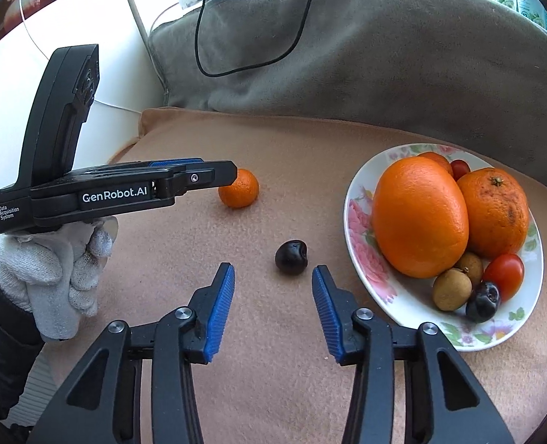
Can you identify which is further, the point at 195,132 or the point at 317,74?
the point at 195,132

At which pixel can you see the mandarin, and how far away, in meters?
(240,193), 0.197 meters

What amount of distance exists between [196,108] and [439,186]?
0.396 m

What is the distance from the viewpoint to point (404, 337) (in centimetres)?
6.8

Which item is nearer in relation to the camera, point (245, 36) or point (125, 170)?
point (125, 170)

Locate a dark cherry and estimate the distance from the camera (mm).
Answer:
(291, 256), 153 mm

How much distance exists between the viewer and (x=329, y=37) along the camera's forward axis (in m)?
0.165

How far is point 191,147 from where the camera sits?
30.6 cm

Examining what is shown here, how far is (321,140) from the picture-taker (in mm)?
245

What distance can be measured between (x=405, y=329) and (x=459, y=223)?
66 millimetres

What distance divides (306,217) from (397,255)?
8.9 cm

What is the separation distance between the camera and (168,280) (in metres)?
0.177

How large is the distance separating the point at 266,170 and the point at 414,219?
16.4 centimetres

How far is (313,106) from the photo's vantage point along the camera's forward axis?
0.780 ft

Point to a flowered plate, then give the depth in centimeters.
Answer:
(355,215), 14.7 centimeters

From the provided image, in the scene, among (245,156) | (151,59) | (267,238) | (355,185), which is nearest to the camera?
(355,185)

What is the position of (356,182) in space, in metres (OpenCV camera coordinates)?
(0.063, -0.030, 0.162)

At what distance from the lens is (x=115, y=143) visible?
351 mm

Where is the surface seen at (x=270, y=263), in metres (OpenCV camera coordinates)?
(-0.002, 0.031, 0.170)

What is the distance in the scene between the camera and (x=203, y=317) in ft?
0.255
